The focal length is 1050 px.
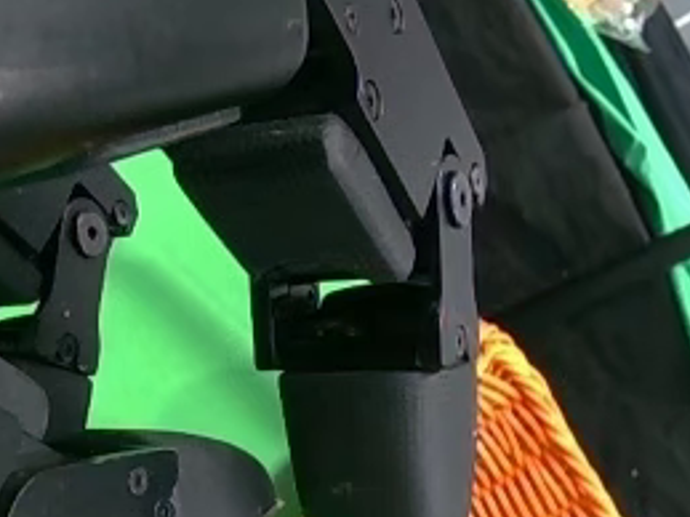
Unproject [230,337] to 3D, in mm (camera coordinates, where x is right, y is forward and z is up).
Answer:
(-44, 402, -31)

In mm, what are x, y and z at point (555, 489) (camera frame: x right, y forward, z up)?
(85, 417, -93)

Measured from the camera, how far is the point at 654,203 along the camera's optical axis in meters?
0.853

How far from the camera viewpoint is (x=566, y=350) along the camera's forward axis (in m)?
0.861

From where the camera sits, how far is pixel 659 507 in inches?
34.15

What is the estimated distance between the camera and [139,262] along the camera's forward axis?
377 mm

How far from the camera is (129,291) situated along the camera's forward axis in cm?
36.5

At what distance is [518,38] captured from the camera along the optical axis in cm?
81.5

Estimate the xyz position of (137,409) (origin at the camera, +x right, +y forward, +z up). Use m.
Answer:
(-0.068, 0.339, -0.049)

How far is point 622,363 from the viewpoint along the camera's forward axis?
33.54 inches

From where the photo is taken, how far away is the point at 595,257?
84.3 centimetres

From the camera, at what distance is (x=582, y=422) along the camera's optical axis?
868 mm
